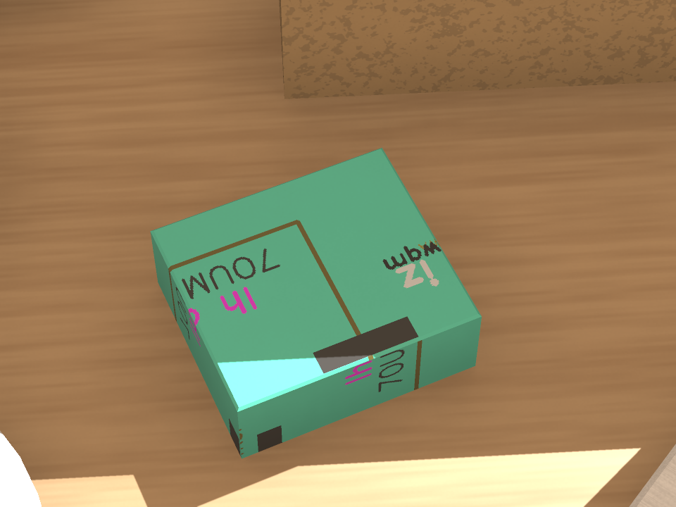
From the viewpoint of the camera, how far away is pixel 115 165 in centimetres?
58.5

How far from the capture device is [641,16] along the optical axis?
57.7 centimetres

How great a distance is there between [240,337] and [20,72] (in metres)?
0.15

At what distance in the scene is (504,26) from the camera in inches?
22.72

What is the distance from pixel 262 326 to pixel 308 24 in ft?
0.36

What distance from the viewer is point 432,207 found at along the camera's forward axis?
576 millimetres

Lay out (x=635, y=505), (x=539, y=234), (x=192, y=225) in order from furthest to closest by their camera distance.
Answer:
(x=539, y=234) > (x=192, y=225) > (x=635, y=505)

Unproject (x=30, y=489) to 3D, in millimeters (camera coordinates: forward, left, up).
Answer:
(502, 87, -67)

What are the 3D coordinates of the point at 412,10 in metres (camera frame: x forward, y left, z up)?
(0.568, -0.024, 0.078)

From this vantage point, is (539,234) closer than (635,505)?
No

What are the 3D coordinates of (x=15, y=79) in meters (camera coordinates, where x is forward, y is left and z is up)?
(0.606, 0.110, 0.060)

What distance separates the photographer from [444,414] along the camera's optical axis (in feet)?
1.75

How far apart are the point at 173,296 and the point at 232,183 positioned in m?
0.06

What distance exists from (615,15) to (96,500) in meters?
0.23

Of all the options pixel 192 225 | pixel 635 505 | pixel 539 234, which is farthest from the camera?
pixel 539 234

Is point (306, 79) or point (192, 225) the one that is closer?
point (192, 225)

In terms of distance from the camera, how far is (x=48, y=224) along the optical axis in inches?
22.49

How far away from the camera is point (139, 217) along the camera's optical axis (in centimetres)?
57.3

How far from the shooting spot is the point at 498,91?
0.60 m

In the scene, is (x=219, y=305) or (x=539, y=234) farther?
(x=539, y=234)

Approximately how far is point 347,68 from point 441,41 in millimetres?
33

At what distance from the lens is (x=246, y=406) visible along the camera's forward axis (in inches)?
19.69

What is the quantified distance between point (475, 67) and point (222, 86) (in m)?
0.09
